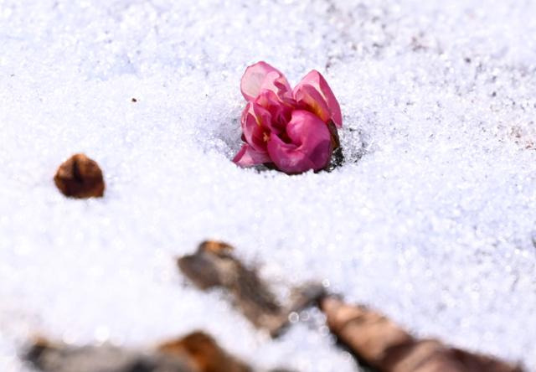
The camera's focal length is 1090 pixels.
The direct distance between the pink plum blossom at x=287, y=121 and the pink petal at x=301, y=144 works out to 0.8cm.
Relative to the camera, the pink petal at x=301, y=144 sits at a depth of 21.5cm.
A gripper closing on the pink plum blossom at x=287, y=121 needs an opening of about 2.4cm.
The width across the pink petal at x=301, y=144 works out to 1.3cm.
The pink plum blossom at x=287, y=121 appears at a camera distance of 22.0cm.
